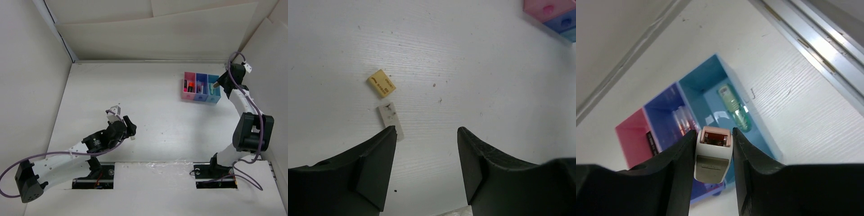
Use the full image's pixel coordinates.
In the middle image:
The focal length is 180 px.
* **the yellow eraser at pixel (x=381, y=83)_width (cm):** 2.2
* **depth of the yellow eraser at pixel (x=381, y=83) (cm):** 22.8
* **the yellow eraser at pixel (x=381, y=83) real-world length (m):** 0.031
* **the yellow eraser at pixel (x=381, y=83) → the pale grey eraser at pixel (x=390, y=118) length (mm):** 47
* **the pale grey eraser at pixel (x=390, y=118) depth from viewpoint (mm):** 234
